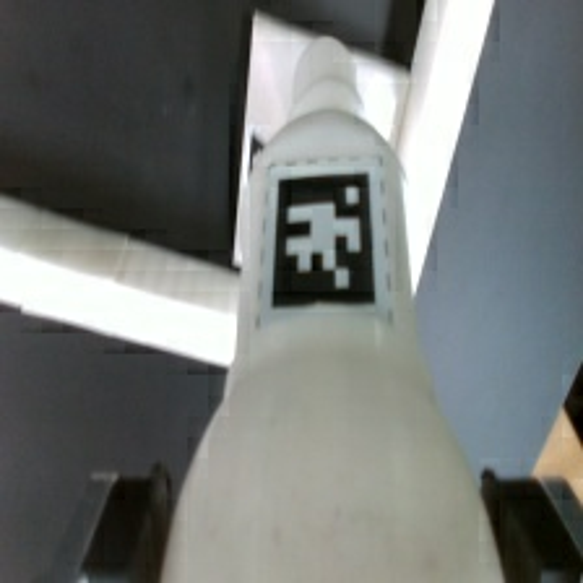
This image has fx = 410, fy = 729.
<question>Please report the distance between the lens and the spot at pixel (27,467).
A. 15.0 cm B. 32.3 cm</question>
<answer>B</answer>
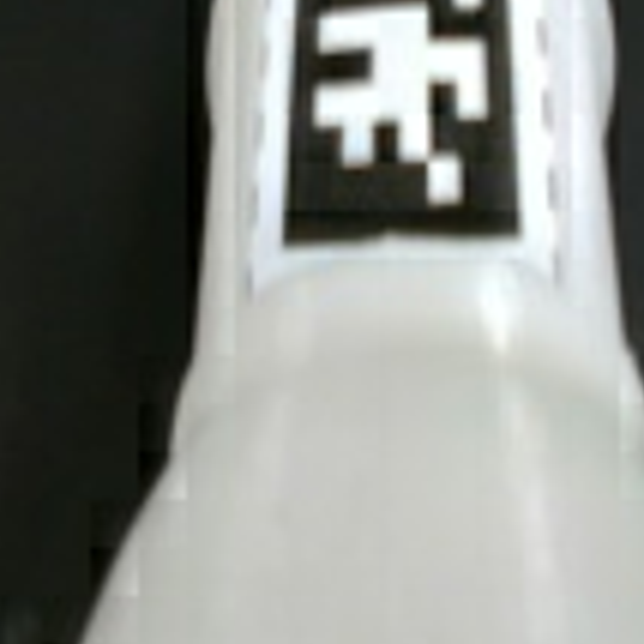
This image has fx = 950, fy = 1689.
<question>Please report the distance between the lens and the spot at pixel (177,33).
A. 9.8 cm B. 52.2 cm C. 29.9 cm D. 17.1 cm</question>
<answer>D</answer>
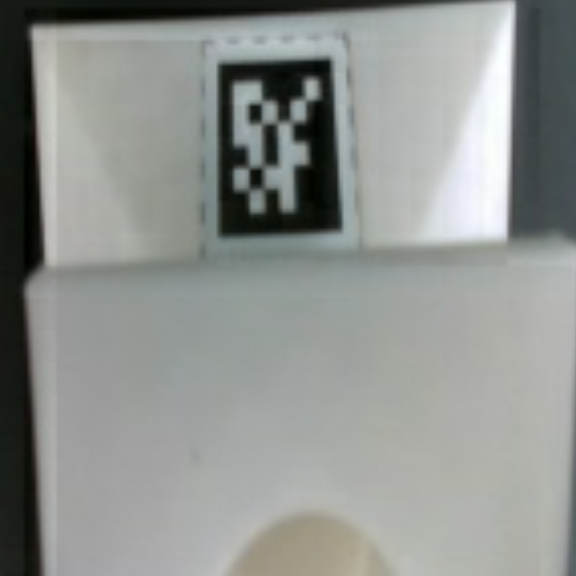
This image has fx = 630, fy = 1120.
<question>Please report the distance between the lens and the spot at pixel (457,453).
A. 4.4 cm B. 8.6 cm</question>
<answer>B</answer>
